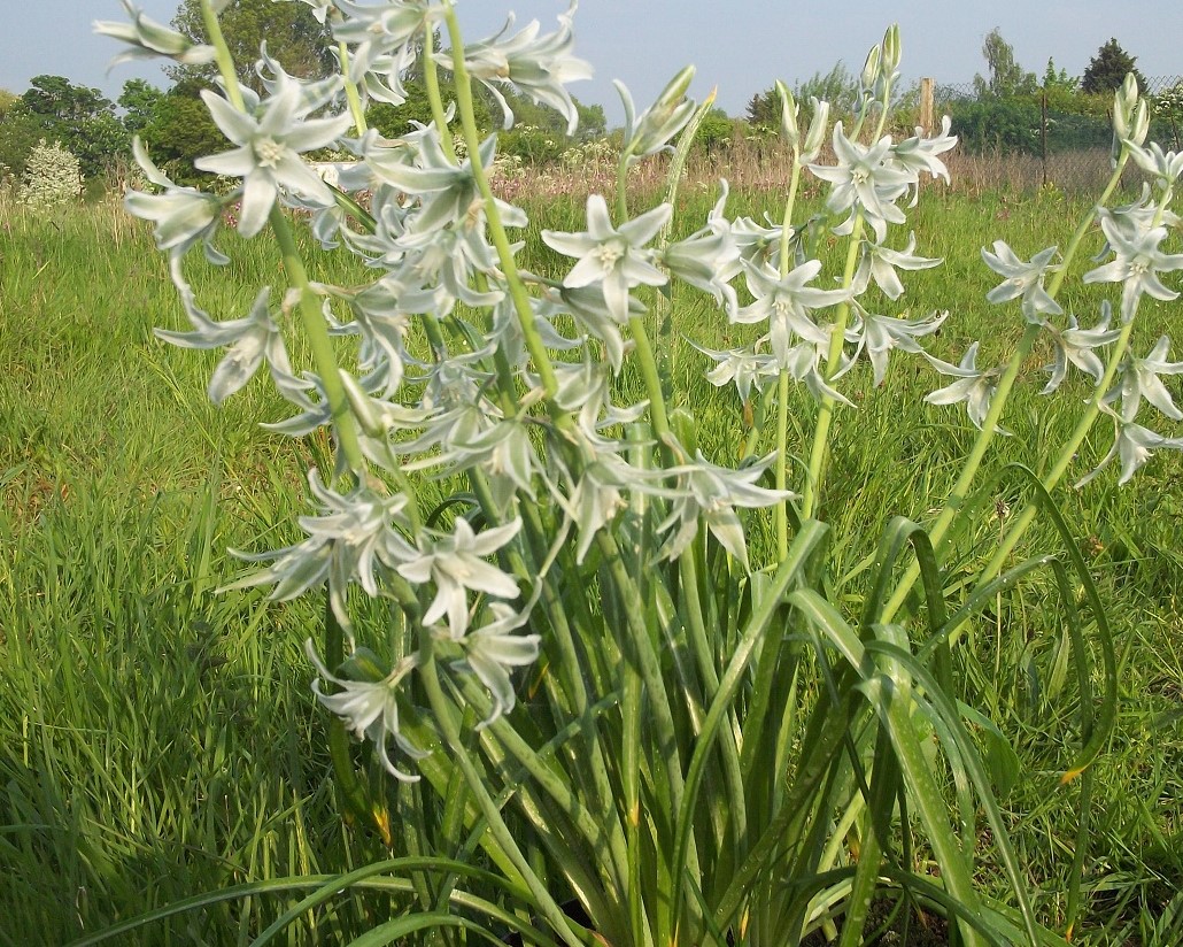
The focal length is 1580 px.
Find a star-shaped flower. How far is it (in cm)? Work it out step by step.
Position in the image: (271, 151)
Edges: (242, 235), (294, 79)
Apparent size = √((294 − 242)² + (235 − 79)²) = 164 px
Actual size ≈ 5.5 cm
Distance = focal length × actual size / apparent size = 1580 × 5.5 / 164 = 53.0 cm
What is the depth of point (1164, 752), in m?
0.658
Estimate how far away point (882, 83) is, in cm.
60.4
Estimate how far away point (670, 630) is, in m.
0.582
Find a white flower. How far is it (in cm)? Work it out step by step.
Position in the image: (337, 547)
Edges: (223, 590), (404, 505)
Apparent size = √((404 − 223)² + (590 − 505)²) = 200 px
Actual size ≈ 6.8 cm
Distance = focal length × actual size / apparent size = 1580 × 6.8 / 200 = 53.7 cm
